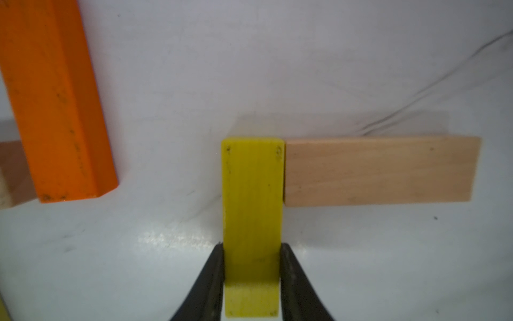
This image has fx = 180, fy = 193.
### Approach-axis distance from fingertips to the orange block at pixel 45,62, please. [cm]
1.6 centimeters

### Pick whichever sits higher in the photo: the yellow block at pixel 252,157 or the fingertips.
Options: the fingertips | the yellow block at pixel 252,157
the yellow block at pixel 252,157

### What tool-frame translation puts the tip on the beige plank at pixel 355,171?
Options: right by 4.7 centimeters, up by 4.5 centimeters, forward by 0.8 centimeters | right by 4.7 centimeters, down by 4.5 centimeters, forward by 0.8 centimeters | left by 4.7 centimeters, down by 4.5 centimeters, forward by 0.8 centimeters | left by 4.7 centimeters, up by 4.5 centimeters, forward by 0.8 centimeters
right by 4.7 centimeters, up by 4.5 centimeters, forward by 0.8 centimeters

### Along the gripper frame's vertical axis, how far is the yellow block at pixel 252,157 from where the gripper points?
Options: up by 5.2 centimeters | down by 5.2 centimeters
up by 5.2 centimeters

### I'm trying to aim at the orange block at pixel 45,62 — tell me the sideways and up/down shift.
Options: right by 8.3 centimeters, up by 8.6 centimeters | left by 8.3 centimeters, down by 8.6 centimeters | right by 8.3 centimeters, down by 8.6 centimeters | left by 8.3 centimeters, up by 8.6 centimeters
left by 8.3 centimeters, up by 8.6 centimeters

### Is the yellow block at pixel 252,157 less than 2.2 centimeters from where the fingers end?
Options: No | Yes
No

